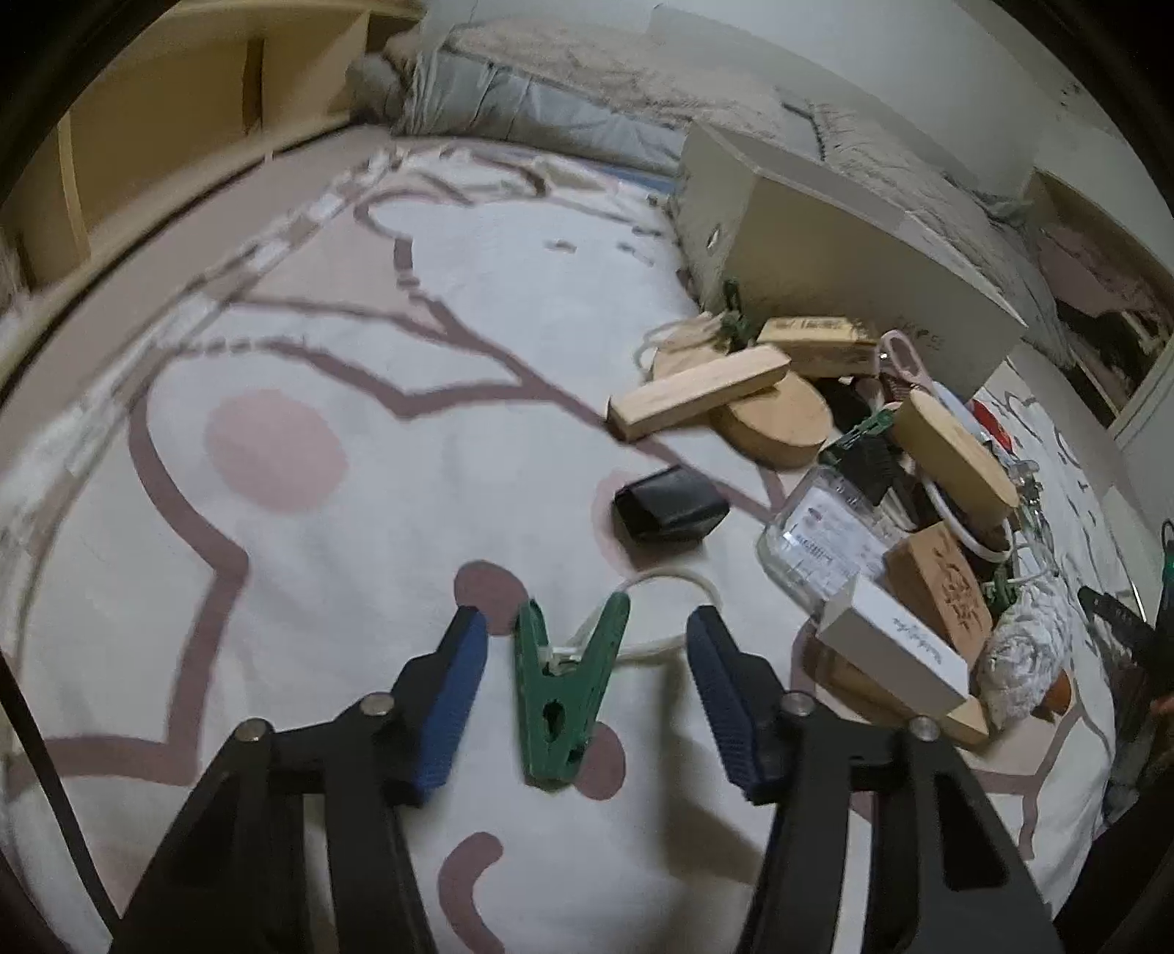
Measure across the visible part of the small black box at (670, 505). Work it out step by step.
Actual size ~ 3.3 cm
Opposite edges: (632, 539), (705, 476)
Size in pixels = sqrt((705 - 632)**2 + (539 - 476)**2) = 96 px
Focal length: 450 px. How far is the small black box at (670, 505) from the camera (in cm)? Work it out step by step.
Distance from the camera = focal length * actual size / size in pixels = 450 * 3.3 / 96 = 15.5 cm
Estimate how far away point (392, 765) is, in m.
0.06
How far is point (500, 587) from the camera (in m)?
0.13
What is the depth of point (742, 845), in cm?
9.4
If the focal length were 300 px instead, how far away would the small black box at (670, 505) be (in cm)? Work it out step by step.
Distance from the camera = focal length * actual size / size in pixels = 300 * 3.3 / 96 = 10.3 cm
